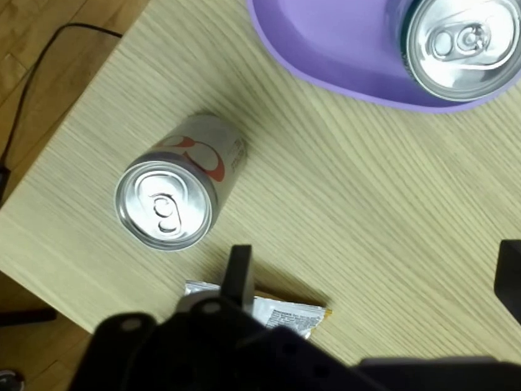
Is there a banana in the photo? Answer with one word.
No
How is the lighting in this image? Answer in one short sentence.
The scene is evenly and fairly brightly lit, with soft shadows.
3 centimetres wide hole, the silver Coke can @ (168, 202) pass or not
no
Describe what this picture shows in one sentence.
A view from above shows a light wood-grain table with a silver drink can with red lettering, a purple tray with another can on it, and a small shiny packet partly hidden by a black gripper.
distance camera the silver Coke can @ (168, 202)
Measure in cm.
24.2
